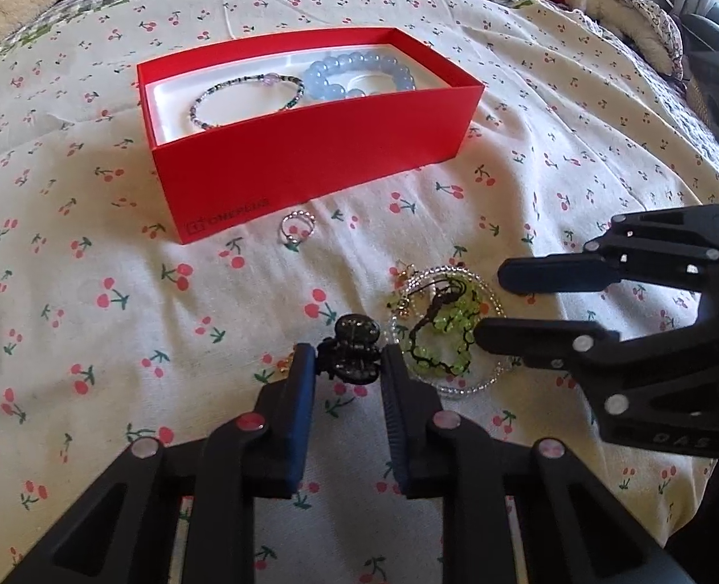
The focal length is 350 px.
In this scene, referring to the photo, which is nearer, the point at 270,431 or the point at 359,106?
the point at 270,431

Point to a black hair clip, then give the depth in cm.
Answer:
[352,344], 11.7 cm

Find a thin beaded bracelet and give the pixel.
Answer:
(245, 100)

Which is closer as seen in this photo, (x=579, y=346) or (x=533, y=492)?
(x=533, y=492)

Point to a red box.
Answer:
[315,160]

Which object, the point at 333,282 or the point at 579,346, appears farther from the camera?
the point at 333,282

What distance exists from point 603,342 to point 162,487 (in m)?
0.13

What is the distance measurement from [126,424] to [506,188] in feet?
0.74

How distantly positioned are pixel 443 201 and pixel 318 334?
0.10 meters

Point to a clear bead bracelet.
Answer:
[444, 334]

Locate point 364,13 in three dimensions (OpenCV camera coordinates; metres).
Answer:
(0.010, -0.315, 0.307)

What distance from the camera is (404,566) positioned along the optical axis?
0.10 meters

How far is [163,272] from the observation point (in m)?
0.14

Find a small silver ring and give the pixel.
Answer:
(296,225)

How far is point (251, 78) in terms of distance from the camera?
165 mm

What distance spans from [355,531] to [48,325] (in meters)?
0.15

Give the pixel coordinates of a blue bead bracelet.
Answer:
(356, 74)

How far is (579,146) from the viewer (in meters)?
0.26

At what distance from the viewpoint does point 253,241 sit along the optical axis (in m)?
0.15

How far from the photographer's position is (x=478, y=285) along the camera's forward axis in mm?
169

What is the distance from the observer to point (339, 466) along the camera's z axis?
0.388 feet

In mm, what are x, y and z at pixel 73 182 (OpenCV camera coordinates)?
(-161, -59, 142)

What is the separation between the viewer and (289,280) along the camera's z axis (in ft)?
0.50
